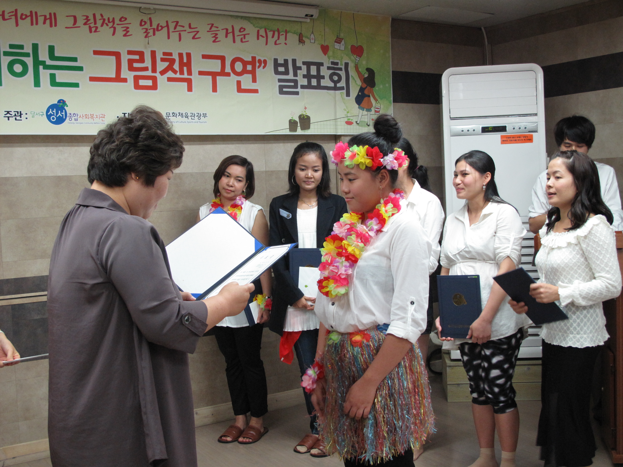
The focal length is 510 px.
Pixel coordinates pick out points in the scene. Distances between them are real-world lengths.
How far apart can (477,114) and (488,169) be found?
1310 mm

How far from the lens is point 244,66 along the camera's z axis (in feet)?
11.2

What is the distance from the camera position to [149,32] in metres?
3.16

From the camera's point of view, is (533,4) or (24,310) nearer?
(24,310)

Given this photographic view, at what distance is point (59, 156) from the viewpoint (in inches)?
120

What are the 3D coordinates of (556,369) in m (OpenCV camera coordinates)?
(1.12, 0.62, 2.33)

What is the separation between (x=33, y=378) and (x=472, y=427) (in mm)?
2647

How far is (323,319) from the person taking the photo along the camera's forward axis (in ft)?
5.54

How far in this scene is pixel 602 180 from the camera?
3.28 metres

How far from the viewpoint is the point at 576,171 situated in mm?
2254

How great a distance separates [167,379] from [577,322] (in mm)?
1831

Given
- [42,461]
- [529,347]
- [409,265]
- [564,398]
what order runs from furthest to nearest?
[529,347] > [42,461] > [564,398] > [409,265]

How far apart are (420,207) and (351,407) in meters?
1.38

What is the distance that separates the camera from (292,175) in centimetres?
302

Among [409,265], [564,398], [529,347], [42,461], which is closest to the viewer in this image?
[409,265]

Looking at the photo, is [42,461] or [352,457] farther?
[42,461]

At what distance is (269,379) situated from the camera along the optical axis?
3.64m

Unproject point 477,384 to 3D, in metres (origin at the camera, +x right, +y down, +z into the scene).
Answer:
(0.80, 0.73, 2.47)

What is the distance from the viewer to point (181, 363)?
1336mm

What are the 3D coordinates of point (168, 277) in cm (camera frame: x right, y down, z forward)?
(-35, 11, 124)

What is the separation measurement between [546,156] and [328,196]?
5.93 feet

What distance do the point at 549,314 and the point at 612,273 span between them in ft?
1.17

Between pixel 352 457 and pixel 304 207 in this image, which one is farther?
pixel 304 207
